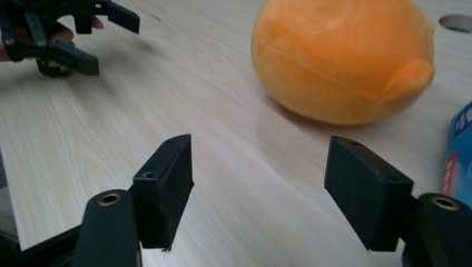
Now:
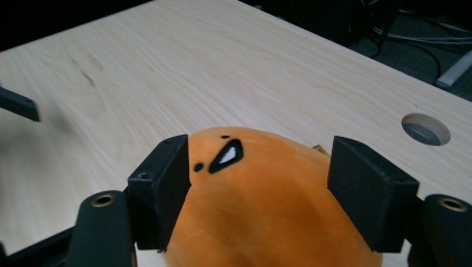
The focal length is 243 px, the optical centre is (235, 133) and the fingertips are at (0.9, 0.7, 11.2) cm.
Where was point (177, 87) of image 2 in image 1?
[233, 16]
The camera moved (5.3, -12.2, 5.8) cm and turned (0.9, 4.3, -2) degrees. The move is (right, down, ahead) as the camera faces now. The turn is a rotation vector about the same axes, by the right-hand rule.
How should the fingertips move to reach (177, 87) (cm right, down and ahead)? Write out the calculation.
In image 1: (233, 16)
Lens distortion: small
Corrected for the turn = (233, 16) rotated by (-0.9, -4.3, 2) degrees = (219, 20)
Parallax in y = 20 − 87 = -67 px
Pixels from centre = 20 − 133 = -113 px
Depth = (focal length × move down − pixels from centre × move ahead) / parallax = (243 × (-12.2) − (-113) × 5.8) / (-67) = (-2964.6 − (-655.4)) / (-67) = -2309.2 / (-67) = 34.5 cm
Right of the camera = (x − centre x) × depth / focal length = (177 − 235) × 34.5 / 243 = -8.2 cm
Down from the camera = (y − centre y) × depth / focal length = (87 − 133) × 34.5 / 243 = -6.5 cm
From the fingertips = (right, down, depth) − fingertips = (-8.2, -6.5, 34.5) − (0.9, 0.7, 11.2) = (-9.1, -7.2, 23.3) cm
Is that point where the fingertips would close? no
